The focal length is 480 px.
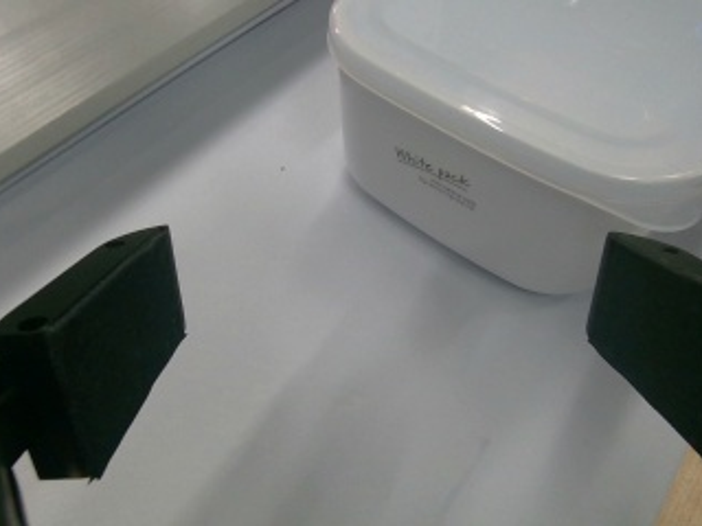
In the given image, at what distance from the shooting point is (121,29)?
21.8 centimetres

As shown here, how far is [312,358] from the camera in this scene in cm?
14.8

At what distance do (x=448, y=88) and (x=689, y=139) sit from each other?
2.27 inches

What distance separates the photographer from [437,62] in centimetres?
12.7

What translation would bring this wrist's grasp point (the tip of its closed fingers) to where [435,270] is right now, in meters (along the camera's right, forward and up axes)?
(0.019, 0.054, -0.001)

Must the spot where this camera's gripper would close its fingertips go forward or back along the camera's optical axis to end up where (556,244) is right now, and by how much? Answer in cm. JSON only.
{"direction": "forward", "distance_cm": 2.4}

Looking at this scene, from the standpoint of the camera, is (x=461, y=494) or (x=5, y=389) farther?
(x=461, y=494)

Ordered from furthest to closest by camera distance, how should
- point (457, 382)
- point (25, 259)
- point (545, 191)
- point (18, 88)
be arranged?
point (18, 88)
point (25, 259)
point (457, 382)
point (545, 191)

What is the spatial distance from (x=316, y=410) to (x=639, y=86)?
0.405 ft

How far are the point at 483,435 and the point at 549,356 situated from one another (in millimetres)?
34

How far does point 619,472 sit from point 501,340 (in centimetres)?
4.7

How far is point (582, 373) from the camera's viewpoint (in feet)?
0.476

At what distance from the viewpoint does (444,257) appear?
168 millimetres

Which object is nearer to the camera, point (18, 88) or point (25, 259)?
point (25, 259)

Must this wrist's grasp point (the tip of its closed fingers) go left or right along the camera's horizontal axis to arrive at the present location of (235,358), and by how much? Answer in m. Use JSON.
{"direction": "left", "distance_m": 0.046}

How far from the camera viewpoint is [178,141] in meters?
0.200

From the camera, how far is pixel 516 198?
131 mm

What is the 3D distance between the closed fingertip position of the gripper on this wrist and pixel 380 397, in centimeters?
4.9

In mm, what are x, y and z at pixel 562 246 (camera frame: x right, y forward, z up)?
(60, 135, 5)

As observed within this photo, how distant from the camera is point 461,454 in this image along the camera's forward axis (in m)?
0.132

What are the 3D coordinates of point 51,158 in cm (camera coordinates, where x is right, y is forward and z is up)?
(-12.1, 19.3, 4.2)

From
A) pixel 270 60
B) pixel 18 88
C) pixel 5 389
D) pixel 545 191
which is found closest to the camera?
pixel 5 389

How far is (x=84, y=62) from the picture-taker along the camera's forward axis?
0.205 m

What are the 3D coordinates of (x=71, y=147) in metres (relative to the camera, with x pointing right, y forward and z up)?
(-0.116, 0.197, 0.048)

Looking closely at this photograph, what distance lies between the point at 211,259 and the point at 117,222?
0.135ft

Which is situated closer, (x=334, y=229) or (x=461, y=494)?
(x=461, y=494)

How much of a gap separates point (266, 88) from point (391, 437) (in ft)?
0.528
